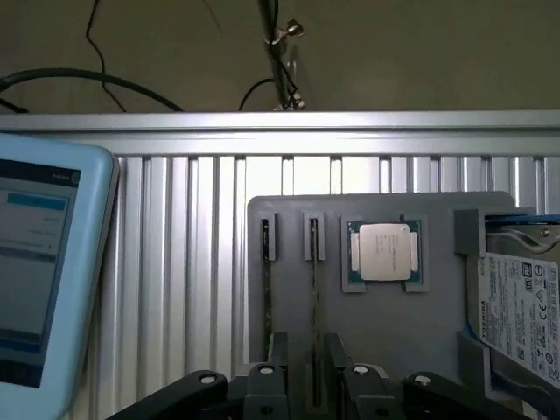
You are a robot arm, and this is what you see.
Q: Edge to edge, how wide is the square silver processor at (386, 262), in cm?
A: About 3.8 centimetres
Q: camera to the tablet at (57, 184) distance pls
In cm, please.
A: About 25.9 centimetres
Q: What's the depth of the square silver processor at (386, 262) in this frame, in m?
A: About 0.255 metres
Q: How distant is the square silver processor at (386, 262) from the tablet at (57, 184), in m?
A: About 0.255 metres
